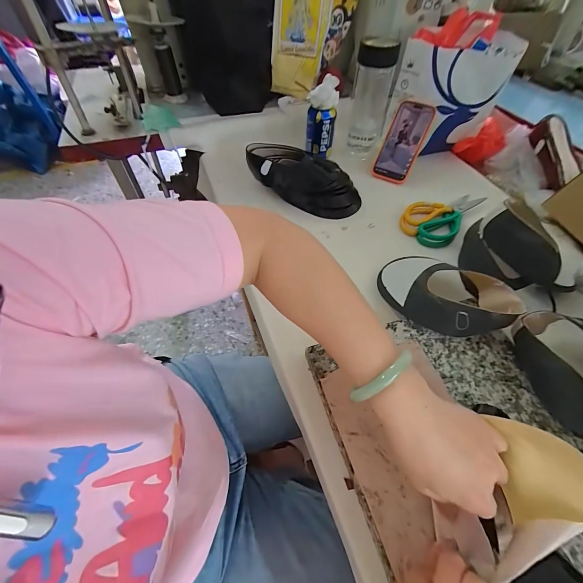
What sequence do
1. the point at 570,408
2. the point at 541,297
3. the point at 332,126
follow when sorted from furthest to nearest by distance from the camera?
the point at 332,126
the point at 541,297
the point at 570,408

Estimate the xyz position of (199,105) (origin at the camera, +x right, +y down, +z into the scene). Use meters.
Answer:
(-0.244, -0.492, 0.734)

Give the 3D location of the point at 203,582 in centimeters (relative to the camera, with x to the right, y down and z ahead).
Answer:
(-10.5, 34.6, 32.9)

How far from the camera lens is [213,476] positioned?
1.161 ft

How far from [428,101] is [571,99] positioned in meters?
0.634

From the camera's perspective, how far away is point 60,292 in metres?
0.157

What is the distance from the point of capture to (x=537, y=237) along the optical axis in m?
0.386

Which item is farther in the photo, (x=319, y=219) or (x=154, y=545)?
(x=319, y=219)

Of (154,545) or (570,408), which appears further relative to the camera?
(570,408)

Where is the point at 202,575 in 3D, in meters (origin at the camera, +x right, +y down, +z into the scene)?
(-0.107, 0.342, 0.333)

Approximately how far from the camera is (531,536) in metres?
0.220

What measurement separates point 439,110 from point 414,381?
65.9 centimetres

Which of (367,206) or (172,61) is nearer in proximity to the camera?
(367,206)

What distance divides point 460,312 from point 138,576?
0.414 metres

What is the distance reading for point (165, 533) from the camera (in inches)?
9.02

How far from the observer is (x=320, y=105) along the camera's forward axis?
23.29 inches

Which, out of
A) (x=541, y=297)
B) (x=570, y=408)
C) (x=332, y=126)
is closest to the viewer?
(x=570, y=408)

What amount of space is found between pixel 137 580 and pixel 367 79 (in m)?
0.803

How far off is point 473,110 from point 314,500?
834mm

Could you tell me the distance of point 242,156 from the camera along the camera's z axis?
651mm

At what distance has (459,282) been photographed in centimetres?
45.9

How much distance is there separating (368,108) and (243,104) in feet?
1.273

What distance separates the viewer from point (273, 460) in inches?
28.42
